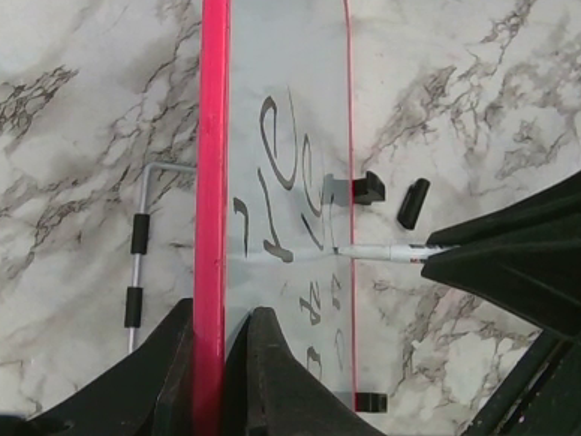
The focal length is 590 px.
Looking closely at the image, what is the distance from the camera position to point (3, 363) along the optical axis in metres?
0.33

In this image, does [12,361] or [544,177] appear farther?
[544,177]

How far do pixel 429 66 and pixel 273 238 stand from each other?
1.214 feet

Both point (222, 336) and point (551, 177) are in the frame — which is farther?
point (551, 177)

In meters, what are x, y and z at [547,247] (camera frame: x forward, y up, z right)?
(0.267, -0.014, 0.113)

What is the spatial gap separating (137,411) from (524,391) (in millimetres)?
452

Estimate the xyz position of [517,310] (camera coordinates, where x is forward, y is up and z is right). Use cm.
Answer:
(29.7, -4.6, 11.2)

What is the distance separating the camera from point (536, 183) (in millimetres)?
516

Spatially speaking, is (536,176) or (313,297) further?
(536,176)

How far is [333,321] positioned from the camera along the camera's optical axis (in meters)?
0.31

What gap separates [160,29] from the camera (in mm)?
416

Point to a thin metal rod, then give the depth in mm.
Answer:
(138, 265), 372 mm

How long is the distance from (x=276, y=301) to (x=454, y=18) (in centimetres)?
42.5

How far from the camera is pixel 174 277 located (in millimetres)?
380

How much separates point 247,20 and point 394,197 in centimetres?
32.1

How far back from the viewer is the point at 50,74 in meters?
0.38

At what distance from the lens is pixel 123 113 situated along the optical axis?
392mm

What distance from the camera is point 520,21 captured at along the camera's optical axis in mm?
550

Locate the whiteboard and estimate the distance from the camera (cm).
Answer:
(279, 62), 19.2 cm
